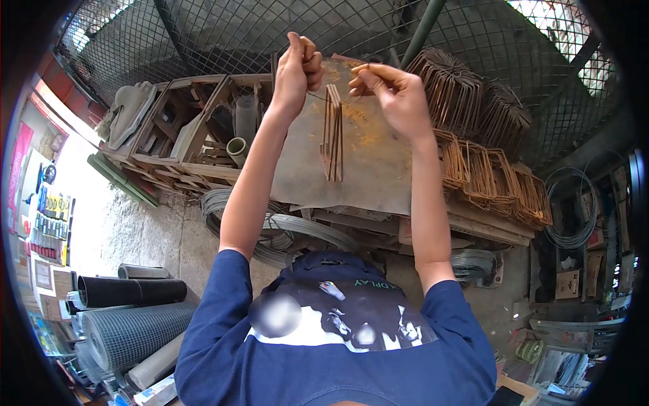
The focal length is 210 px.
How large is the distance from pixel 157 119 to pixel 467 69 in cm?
160.5

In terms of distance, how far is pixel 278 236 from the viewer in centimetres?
141.2

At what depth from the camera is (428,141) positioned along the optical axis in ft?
0.786

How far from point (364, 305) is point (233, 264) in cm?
20.6

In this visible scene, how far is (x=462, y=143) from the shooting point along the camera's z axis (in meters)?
0.537

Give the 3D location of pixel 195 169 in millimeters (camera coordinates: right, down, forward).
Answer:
(-587, -147, 789)

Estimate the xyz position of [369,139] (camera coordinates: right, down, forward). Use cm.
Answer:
(12.3, -18.2, 57.2)

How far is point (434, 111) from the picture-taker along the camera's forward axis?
0.551 m

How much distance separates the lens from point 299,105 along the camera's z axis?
0.257 metres

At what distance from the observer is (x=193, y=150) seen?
81.9cm

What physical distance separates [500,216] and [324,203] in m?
0.577

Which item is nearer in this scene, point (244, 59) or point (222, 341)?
point (222, 341)

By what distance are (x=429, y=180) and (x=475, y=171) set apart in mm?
437

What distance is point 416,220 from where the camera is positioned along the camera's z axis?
32.7cm

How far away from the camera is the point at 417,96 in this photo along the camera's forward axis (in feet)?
0.699

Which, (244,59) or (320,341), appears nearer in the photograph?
(320,341)

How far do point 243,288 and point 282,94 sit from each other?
0.267 m

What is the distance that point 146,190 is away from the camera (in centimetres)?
138.4

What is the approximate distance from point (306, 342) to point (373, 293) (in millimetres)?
164

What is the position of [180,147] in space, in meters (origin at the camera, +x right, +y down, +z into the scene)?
(-0.966, -0.365, 1.091)
